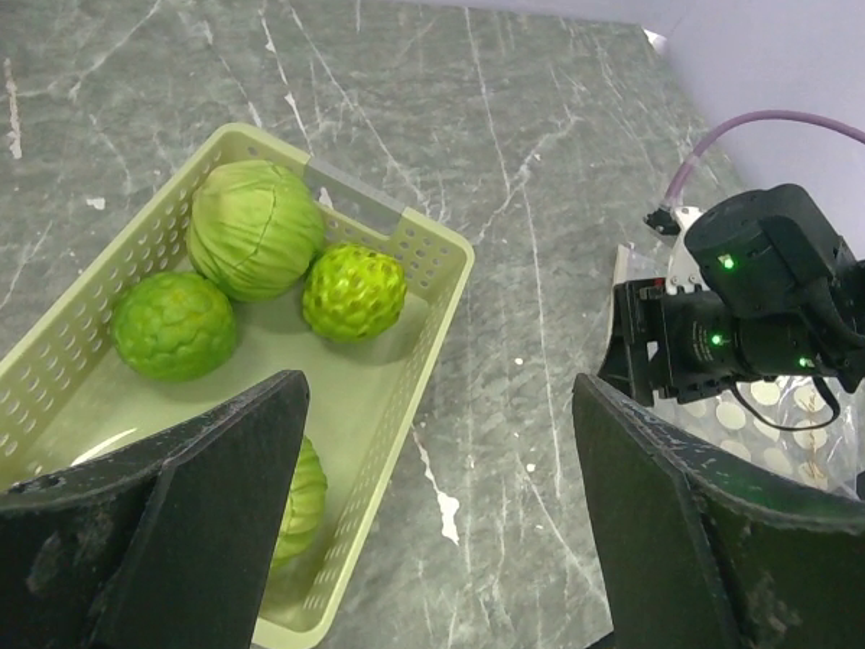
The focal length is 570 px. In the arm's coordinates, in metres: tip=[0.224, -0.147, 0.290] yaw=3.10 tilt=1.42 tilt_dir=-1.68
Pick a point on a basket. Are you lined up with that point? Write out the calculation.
Basket: at (72, 405)
Where the gripper would land, going straight down: (321, 523)
Error right in the image ≈ -0.155 m
Error up in the image ≈ 0.072 m
Image right, in the arm's axes = (cos(yaw), sin(yaw)) = (cos(3.10), sin(3.10)) = (-0.999, 0.042)
Image up, in the arm's axes = (-sin(yaw), cos(yaw)) = (-0.042, -0.999)
Move = error right · image right + error up · image up = -0.155 · (-0.999, 0.042) + 0.072 · (-0.042, -0.999) = (0.152, -0.078) m
Goal = tip + move = (0.224, -0.147) + (0.152, -0.078) = (0.376, -0.225) m
Length of the move = √(0.152² + (-0.078)²) = 0.171 m
Lined up (within 0.02 m)? 0.171 ≥ 0.02, so no
